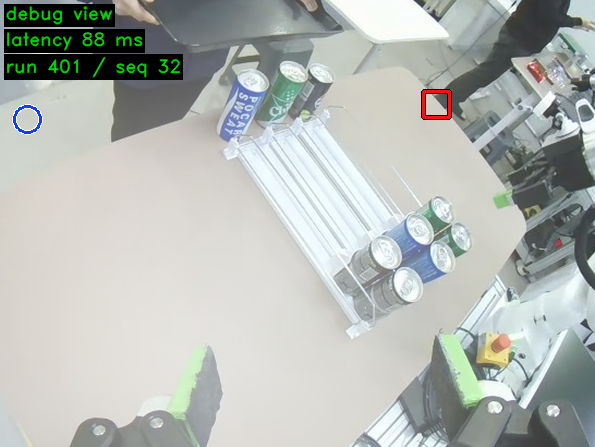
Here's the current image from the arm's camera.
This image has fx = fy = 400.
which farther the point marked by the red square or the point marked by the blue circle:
the point marked by the blue circle
